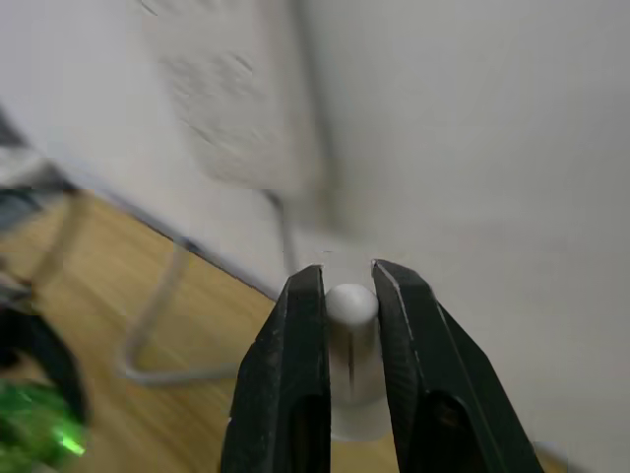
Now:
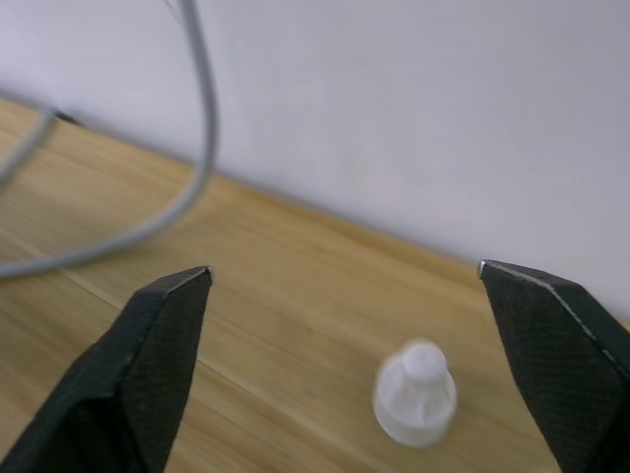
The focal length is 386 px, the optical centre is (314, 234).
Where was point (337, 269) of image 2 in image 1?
hidden
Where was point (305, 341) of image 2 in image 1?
hidden
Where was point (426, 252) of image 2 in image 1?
hidden
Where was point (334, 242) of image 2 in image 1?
hidden
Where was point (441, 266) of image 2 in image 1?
hidden
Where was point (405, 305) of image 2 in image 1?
hidden
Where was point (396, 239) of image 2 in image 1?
hidden
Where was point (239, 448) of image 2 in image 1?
out of view
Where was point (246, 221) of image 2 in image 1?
hidden
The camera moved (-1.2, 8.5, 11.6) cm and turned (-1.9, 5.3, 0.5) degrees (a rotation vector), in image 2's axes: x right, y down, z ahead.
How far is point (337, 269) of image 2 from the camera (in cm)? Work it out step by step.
Same point in image 1: hidden, so can't triangulate
Depth: about 20.6 cm
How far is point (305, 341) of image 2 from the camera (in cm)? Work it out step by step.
Same point in image 1: hidden, so can't triangulate
Depth: about 17.7 cm
